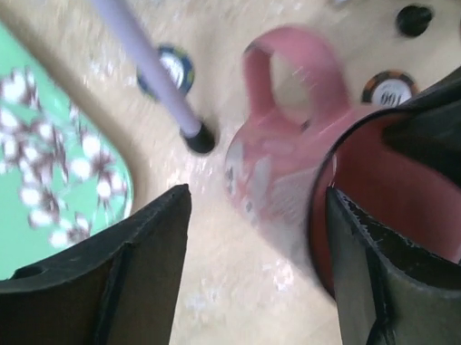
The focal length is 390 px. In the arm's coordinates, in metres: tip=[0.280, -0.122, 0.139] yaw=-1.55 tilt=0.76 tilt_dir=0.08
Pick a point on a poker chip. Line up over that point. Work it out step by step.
Poker chip: at (391, 89)
Where the gripper would land: (261, 182)
Offset right in the image ≈ 0.081 m
Offset up in the image ≈ 0.044 m
Image right, in the arm's axes = (cos(yaw), sin(yaw)) = (cos(-1.55), sin(-1.55)) = (0.021, -1.000)
Image up, in the arm's axes = (-sin(yaw), cos(yaw)) = (1.000, 0.021)
Move = offset right · image right + offset up · image up = 0.081 · (0.021, -1.000) + 0.044 · (1.000, 0.021) = (0.046, -0.080) m
New position = tip + move = (0.280, -0.122) + (0.046, -0.080) = (0.326, -0.202) m
Length of the move = √(0.046² + (-0.080)²) = 0.092 m
Lined up before the move (within 0.02 m)? 0.092 ≥ 0.02, so no
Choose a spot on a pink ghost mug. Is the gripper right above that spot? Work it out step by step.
Pink ghost mug: at (287, 154)
Where the gripper would land: (261, 182)
Offset right in the image ≈ 0.011 m
Offset up in the image ≈ 0.014 m
Image right, in the arm's axes = (cos(yaw), sin(yaw)) = (cos(-1.55), sin(-1.55)) = (0.021, -1.000)
Image up, in the arm's axes = (-sin(yaw), cos(yaw)) = (1.000, 0.021)
Move = offset right · image right + offset up · image up = 0.011 · (0.021, -1.000) + 0.014 · (1.000, 0.021) = (0.014, -0.011) m
New position = tip + move = (0.280, -0.122) + (0.014, -0.011) = (0.294, -0.133) m
Length of the move = √(0.014² + (-0.011)²) = 0.018 m
Lined up (within 0.02 m)? 0.018 < 0.02, so yes
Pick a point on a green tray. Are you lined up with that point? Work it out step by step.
Green tray: at (1, 150)
Where the gripper would land: (261, 182)
Offset right in the image ≈ -0.195 m
Offset up in the image ≈ -0.002 m
Image right, in the arm's axes = (cos(yaw), sin(yaw)) = (cos(-1.55), sin(-1.55)) = (0.021, -1.000)
Image up, in the arm's axes = (-sin(yaw), cos(yaw)) = (1.000, 0.021)
Move = offset right · image right + offset up · image up = -0.195 · (0.021, -1.000) + (-0.002) · (1.000, 0.021) = (-0.006, 0.195) m
New position = tip + move = (0.280, -0.122) + (-0.006, 0.195) = (0.274, 0.073) m
Length of the move = √((-0.006)² + 0.195²) = 0.195 m
Lined up (within 0.02 m)? 0.195 ≥ 0.02, so no
